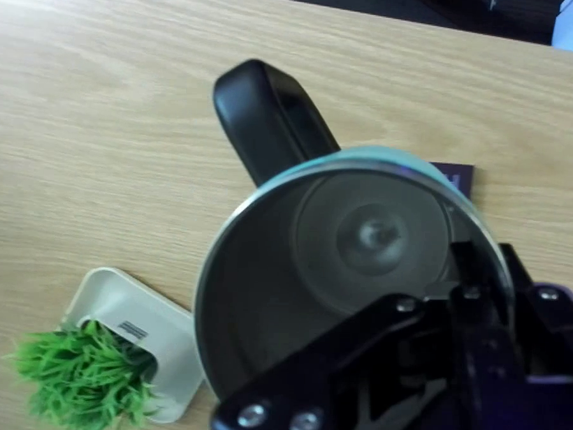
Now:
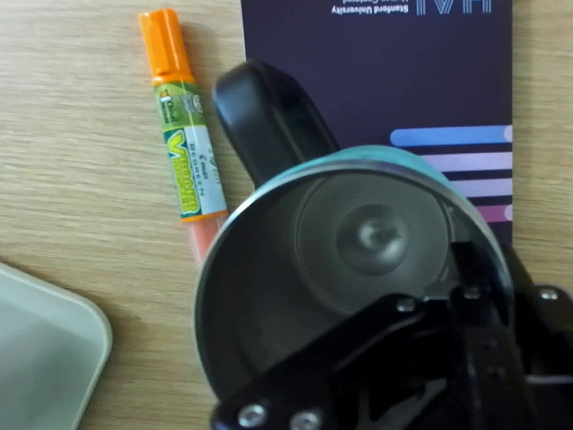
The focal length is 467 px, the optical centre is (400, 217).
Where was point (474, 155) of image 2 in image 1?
hidden
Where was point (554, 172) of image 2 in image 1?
hidden
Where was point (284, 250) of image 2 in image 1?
moved
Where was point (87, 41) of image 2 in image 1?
[226, 180]
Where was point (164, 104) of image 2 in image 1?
hidden
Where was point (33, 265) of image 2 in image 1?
[182, 297]
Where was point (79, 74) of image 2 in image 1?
[220, 197]
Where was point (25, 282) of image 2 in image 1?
[178, 308]
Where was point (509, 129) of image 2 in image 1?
hidden
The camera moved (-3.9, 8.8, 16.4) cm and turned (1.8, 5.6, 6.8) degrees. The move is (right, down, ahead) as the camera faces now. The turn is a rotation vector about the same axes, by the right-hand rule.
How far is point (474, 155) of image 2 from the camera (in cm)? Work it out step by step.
In image 1: hidden, so can't triangulate
Depth ≈ 24.2 cm
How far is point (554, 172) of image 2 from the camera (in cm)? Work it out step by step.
In image 1: hidden, so can't triangulate
Depth ≈ 25.9 cm
